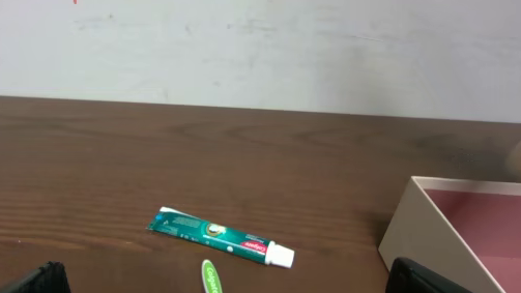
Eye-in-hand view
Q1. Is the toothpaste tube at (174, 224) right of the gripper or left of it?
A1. left

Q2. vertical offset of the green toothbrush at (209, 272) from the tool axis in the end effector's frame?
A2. 0.136 metres down

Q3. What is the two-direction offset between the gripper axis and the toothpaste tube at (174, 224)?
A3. 0.044 metres left / 0.133 metres down

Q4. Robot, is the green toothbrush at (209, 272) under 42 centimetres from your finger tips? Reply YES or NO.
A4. YES

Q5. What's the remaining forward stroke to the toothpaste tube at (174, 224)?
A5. 0.200 metres

